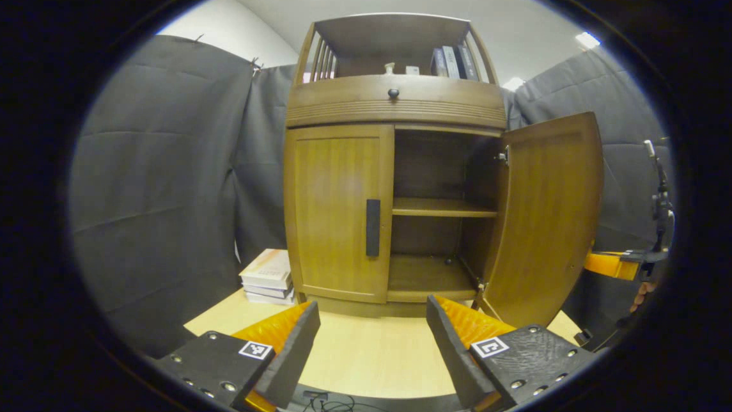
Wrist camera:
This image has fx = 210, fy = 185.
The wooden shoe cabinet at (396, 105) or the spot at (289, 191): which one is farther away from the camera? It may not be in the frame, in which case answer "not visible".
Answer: the spot at (289, 191)
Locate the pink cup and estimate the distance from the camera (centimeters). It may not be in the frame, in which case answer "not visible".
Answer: not visible
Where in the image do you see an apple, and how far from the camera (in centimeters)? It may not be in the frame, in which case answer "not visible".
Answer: not visible
